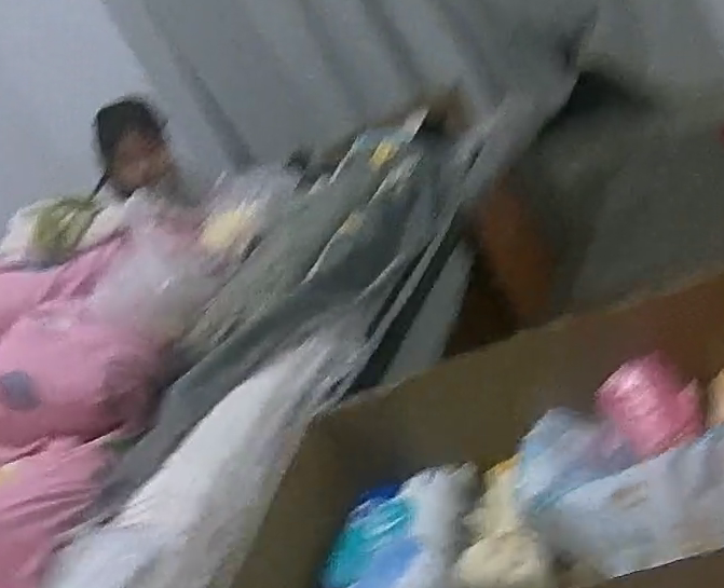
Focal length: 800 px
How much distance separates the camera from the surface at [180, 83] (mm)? 3296
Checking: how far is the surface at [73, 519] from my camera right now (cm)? 75.4
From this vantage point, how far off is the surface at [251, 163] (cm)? 348.3
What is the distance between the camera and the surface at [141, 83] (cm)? 315.0
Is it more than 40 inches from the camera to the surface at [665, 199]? yes
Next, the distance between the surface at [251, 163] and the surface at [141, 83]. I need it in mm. 615
